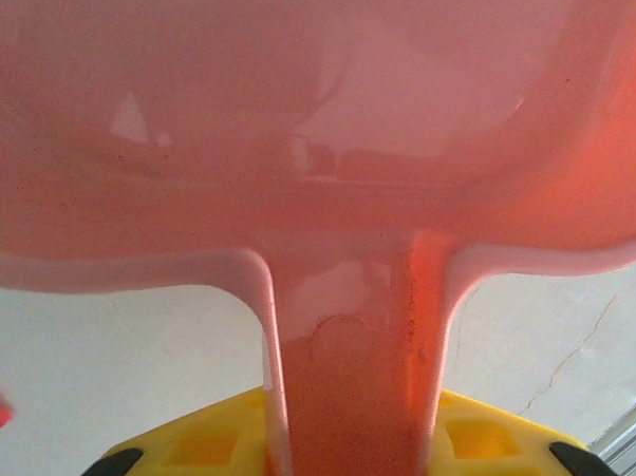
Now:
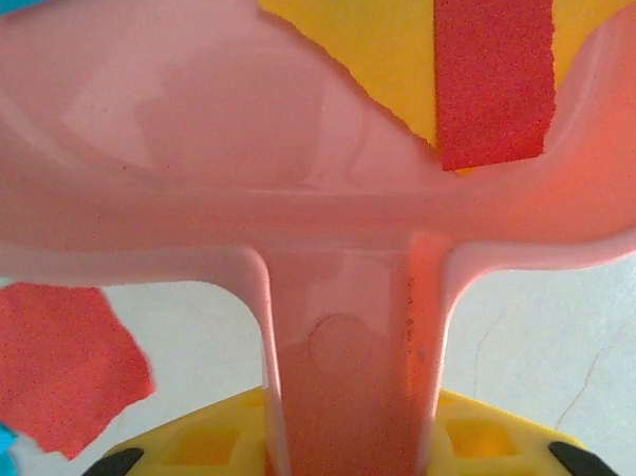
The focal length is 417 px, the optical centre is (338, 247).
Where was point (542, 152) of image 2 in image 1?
moved
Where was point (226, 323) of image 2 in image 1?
[94, 323]
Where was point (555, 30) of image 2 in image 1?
out of view
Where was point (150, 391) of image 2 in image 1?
[8, 415]
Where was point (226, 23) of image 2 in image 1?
out of view
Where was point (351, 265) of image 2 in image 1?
moved
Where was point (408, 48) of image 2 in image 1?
out of view
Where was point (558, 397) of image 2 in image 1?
[560, 346]
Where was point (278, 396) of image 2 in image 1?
moved
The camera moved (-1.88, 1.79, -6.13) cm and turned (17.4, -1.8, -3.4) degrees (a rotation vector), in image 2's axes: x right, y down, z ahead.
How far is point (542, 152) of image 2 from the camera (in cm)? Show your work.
Match in image 1: it moved, so can't triangulate
Depth ≈ 8.7 cm
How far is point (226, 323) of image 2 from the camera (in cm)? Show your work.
Match in image 1: (94, 323)
Lens distortion: small
Without the rotation = (94, 323) rotated by (-17.4, 1.8, 3.4) degrees = (79, 447)
Disparity in x = 79 − 226 = -147 px
Pixels from centre = 79 − 338 = -259 px
Depth = (focal length × move right − pixels from centre × move ahead) / disparity = (417 × (-1.88) − (-259) × (-6.13)) / (-147) = (-783.96 − 1587.67) / (-147) = -2371.63 / (-147) = 16.1 cm
